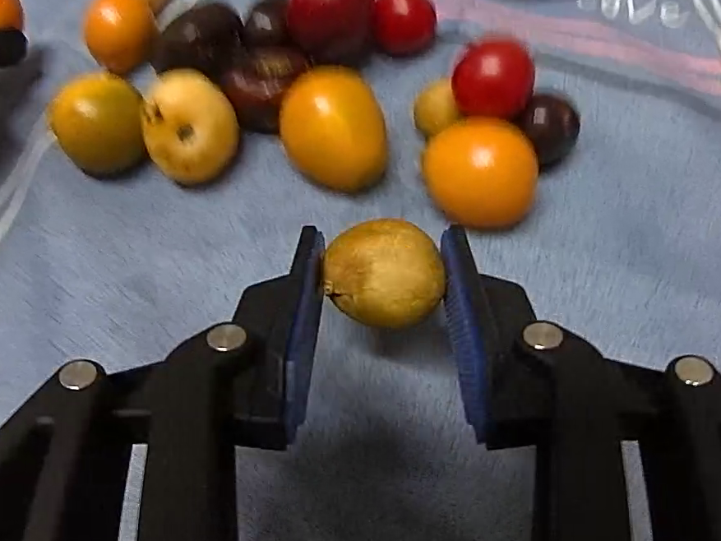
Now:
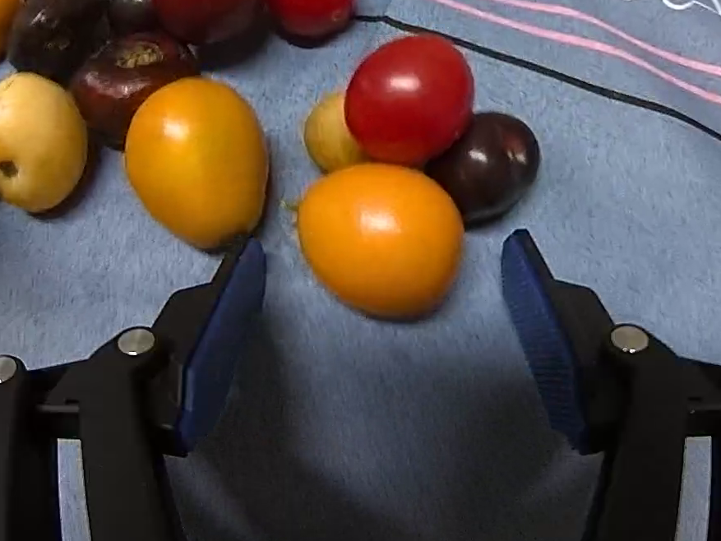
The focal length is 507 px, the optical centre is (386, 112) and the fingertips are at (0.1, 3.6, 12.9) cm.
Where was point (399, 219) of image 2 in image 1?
[496, 153]
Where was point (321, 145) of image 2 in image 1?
[431, 115]
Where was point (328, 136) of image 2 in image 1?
[436, 108]
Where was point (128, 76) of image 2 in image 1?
[267, 79]
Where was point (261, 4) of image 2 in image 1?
[367, 28]
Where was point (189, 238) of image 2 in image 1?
[335, 186]
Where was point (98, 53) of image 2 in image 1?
[237, 62]
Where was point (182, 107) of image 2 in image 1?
[327, 90]
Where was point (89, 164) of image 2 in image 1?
[239, 142]
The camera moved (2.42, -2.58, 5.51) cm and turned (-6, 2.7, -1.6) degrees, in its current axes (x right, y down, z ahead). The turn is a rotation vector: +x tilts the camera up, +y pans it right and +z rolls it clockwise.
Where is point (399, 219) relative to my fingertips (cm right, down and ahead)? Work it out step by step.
Same point in image 1: (496, 153)
Lens distortion: small
Corrected for the turn = (496, 153) rotated by (6, -2.7, 1.6) degrees = (470, 102)
Disparity in y = 102 - 219 = -117 px
Pixels from centre = 102 - 112 = -10 px
Depth = (focal length * move down - pixels from centre * move ahead) / disparity = (507 * (-2.58) - (-10) * 5.51) / (-117) = (-1308.06 - (-55.1)) / (-117) = -1252.96 / (-117) = 10.7 cm
Right of the camera = (x - centre x) * depth / focal length = (399 - 386) * 10.7 / 507 = 0.3 cm
Down from the camera = (y - centre y) * depth / focal length = (219 - 112) * 10.7 / 507 = 2.3 cm
Offset = (right, down, depth) - fingertips = (0.3, 2.3, 10.7) - (0.1, 3.6, 12.9) = (0.2, -1.3, -2.2) cm
Between the fingers? no
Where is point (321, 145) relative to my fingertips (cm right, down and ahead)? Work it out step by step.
Same point in image 1: (431, 115)
Lens distortion: small
Corrected for the turn = (431, 115) rotated by (6, -2.7, 1.6) degrees = (408, 63)
Disparity in x = 408 - 321 = 87 px
Pixels from centre = 408 - 386 = 22 px
Depth = (focal length * move right - pixels from centre * move ahead) / disparity = (507 * 2.42 - 22 * 5.51) / 87 = (1226.94 - 121.22) / 87 = 1105.72 / 87 = 12.7 cm
Right of the camera = (x - centre x) * depth / focal length = (321 - 386) * 12.7 / 507 = -1.6 cm
Down from the camera = (y - centre y) * depth / focal length = (145 - 112) * 12.7 / 507 = 0.8 cm
Offset = (right, down, depth) - fingertips = (-1.6, 0.8, 12.7) - (0.1, 3.6, 12.9) = (-1.7, -2.8, -0.2) cm
Between the fingers? no
